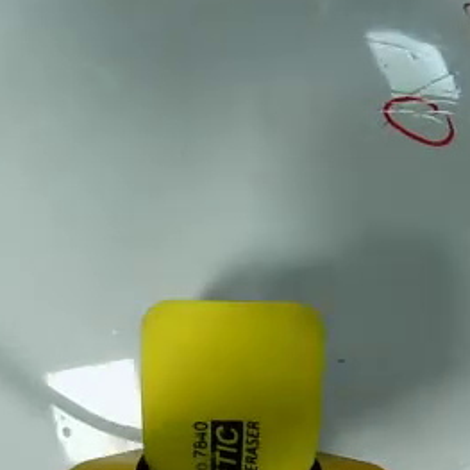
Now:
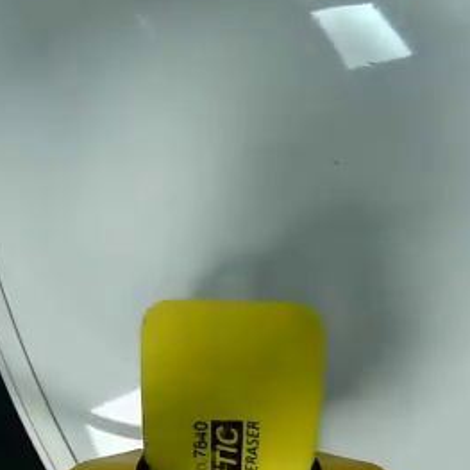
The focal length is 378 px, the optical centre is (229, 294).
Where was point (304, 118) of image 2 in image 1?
[25, 124]
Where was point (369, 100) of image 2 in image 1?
[90, 103]
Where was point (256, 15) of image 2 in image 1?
[44, 26]
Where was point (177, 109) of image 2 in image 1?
out of view
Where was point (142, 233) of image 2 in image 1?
out of view
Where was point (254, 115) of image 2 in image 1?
out of view
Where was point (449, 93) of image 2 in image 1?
[202, 88]
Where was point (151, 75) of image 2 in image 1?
out of view
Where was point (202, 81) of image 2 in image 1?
out of view
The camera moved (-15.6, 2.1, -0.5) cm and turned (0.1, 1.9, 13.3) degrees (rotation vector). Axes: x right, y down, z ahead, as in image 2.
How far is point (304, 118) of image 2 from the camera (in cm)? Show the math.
Match in image 1: (25, 124)
Lens distortion: too large to triangulate
Depth by eye ≈ 15.4 cm
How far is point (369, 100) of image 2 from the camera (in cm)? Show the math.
Match in image 1: (90, 103)
Lens distortion: too large to triangulate
Depth by eye ≈ 15.5 cm
